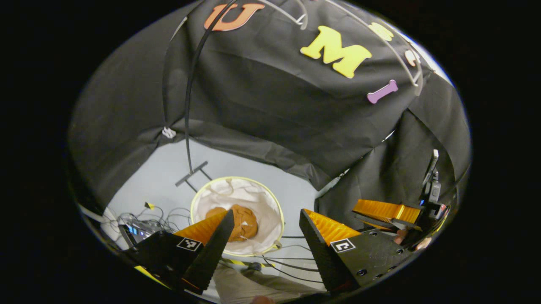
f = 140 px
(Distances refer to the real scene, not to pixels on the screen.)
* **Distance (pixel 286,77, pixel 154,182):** 99.5cm
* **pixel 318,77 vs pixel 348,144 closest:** Pixel 318,77
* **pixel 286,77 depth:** 56.4cm
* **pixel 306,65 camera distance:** 49.2cm
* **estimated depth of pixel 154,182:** 58.1cm
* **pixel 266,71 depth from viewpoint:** 54.9cm
